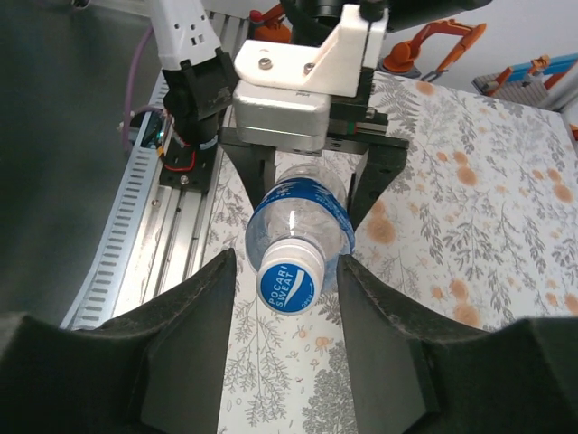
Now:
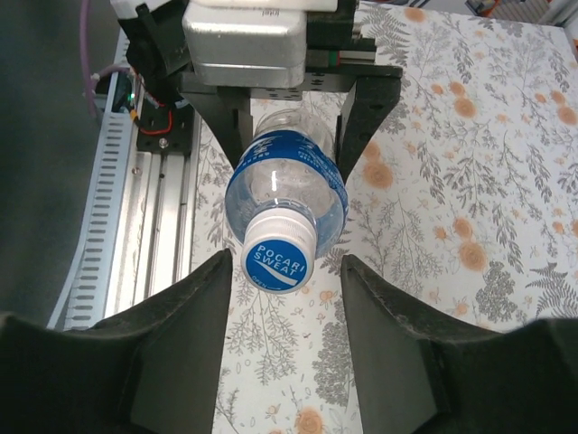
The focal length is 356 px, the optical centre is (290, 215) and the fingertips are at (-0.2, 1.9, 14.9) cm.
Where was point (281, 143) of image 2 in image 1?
[300, 187]
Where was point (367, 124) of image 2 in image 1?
[376, 184]
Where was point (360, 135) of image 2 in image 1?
[370, 193]
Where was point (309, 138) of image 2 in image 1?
[325, 187]
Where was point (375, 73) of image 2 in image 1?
[385, 143]
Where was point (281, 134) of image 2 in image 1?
[301, 180]
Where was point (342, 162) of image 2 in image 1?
[352, 215]
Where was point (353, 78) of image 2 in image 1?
[367, 145]
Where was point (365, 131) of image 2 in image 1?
[374, 190]
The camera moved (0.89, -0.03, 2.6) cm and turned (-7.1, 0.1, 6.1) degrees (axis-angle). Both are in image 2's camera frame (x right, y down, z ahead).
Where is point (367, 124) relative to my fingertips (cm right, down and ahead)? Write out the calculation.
In image 1: (376, 184)
Lens distortion: small
With the camera's turn undone = (376, 184) rotated by (7.1, -0.1, -6.1) degrees = (371, 130)
Parallax in y = 130 - 124 = 6 px, too small to triangulate
Depth by eye ≈ 19.9 cm
Right of the camera = (x - centre x) * depth / focal length = (367 - 290) * 19.9 / 356 = 4.3 cm
Down from the camera = (y - centre y) * depth / focal length = (124 - 215) * 19.9 / 356 = -5.1 cm
From the fingertips = (right, down, depth) - fingertips = (4.3, -5.1, 19.9) - (-0.2, 1.9, 14.9) = (4.5, -7.0, 5.0) cm
Would closing now pinch that exact spot? no
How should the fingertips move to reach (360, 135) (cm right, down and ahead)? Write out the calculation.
In image 1: (370, 193)
Lens distortion: small
With the camera's turn undone = (370, 193) rotated by (7.1, -0.1, -6.1) degrees = (365, 140)
Parallax in x = 365 - 360 = 5 px, too small to triangulate
Depth by eye ≈ 20.9 cm
Right of the camera = (x - centre x) * depth / focal length = (360 - 290) * 20.9 / 356 = 4.1 cm
Down from the camera = (y - centre y) * depth / focal length = (135 - 215) * 20.9 / 356 = -4.7 cm
From the fingertips = (right, down, depth) - fingertips = (4.1, -4.7, 20.9) - (-0.2, 1.9, 14.9) = (4.3, -6.6, 6.0) cm
Would closing now pinch that exact spot? no
